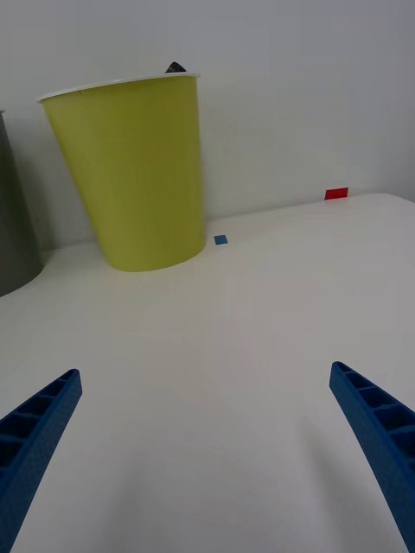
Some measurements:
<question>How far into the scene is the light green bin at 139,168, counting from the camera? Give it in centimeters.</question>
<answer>That's 40.2 cm.</answer>
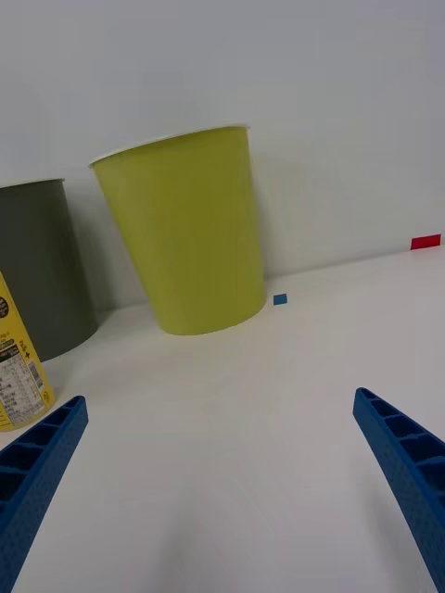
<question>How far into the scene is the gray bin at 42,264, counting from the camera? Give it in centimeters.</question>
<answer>That's 47.2 cm.</answer>
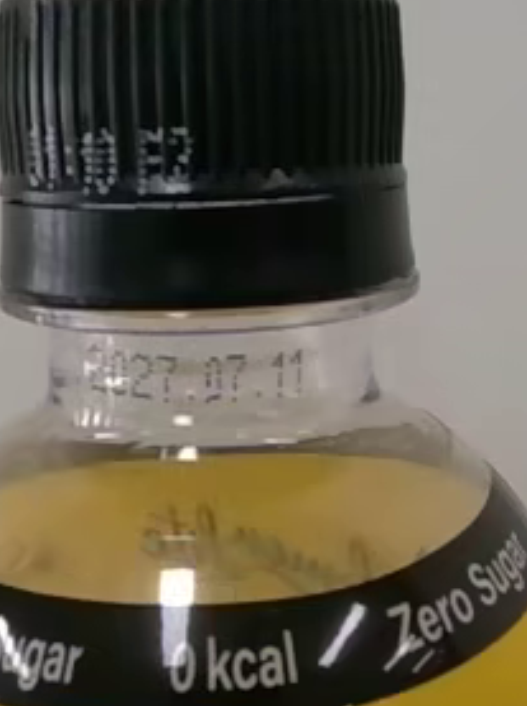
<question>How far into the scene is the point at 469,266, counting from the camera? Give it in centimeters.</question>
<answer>That's 27.8 cm.</answer>
